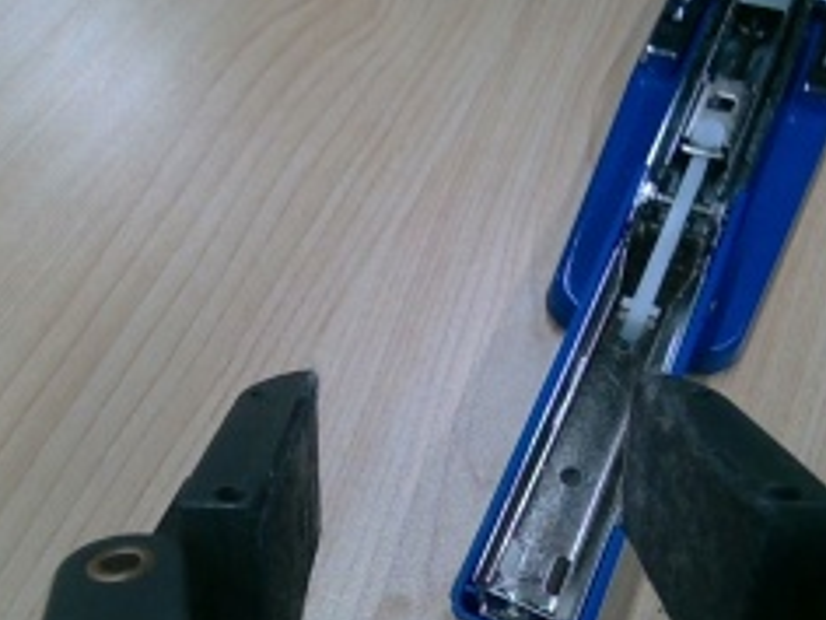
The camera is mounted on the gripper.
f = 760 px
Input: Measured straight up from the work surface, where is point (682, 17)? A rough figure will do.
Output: About 2 centimeters
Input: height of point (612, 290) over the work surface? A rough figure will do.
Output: About 3 centimeters
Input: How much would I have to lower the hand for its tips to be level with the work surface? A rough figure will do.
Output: About 7 centimeters
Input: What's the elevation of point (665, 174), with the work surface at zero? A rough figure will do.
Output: About 3 centimeters
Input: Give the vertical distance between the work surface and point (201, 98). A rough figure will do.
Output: About 0 centimeters
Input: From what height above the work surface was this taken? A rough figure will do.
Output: About 18 centimeters
